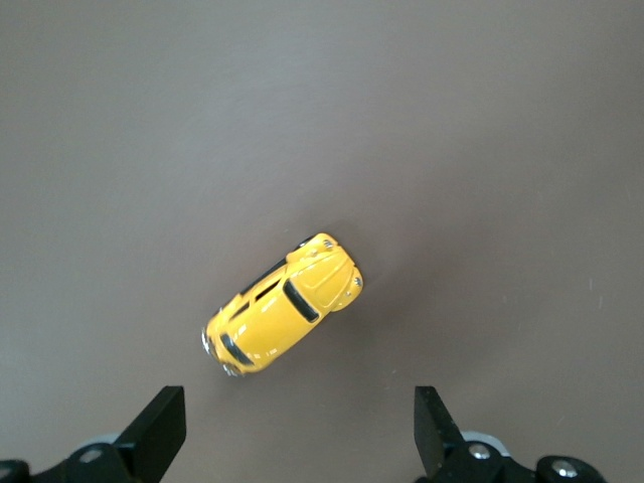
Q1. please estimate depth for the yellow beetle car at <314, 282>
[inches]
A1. 9.2

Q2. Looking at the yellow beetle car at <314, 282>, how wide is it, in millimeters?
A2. 46

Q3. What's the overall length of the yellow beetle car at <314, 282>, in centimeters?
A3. 10.8

